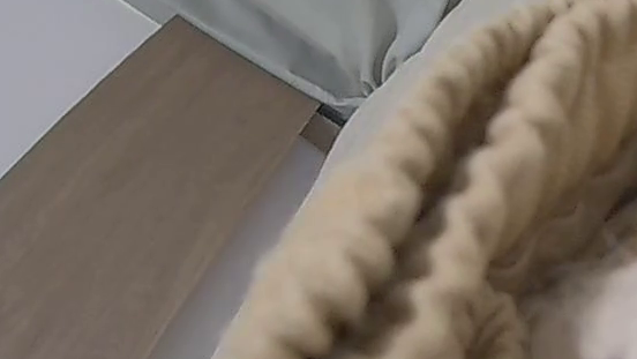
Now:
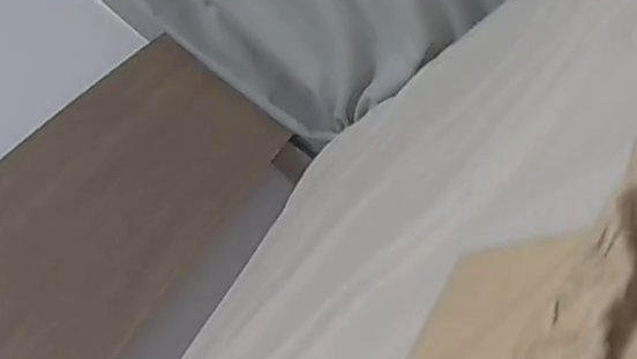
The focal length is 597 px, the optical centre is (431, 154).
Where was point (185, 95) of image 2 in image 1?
[203, 75]
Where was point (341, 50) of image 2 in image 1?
[359, 8]
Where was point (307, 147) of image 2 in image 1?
[336, 115]
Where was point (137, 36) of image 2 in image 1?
[148, 20]
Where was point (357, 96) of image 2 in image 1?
[382, 55]
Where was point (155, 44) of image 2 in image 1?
[167, 27]
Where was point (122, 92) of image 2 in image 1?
[137, 80]
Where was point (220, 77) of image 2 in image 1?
[239, 54]
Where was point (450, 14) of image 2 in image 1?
out of view
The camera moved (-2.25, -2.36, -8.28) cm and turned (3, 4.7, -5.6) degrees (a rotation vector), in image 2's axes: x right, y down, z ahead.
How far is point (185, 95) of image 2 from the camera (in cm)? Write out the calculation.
Same point in image 1: (203, 75)
Lens distortion: too large to triangulate
Estimated depth ≈ 127.2 cm
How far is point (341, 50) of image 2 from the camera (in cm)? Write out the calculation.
Same point in image 1: (359, 8)
Lens distortion: small
With the camera's turn undone = (359, 8) rotated by (-3, -4.7, 5.6) degrees = (323, 30)
Parallax in y = 30 - 50 = -20 px
Pixels from centre = 30 - 154 = -124 px
Depth = (focal length × move down - pixels from centre × move ahead) / parallax = (597 × (-2.36) - (-124) × (-8.28)) / (-20) = (-1408.92 - 1026.72) / (-20) = -2435.64 / (-20) = 121.8 cm
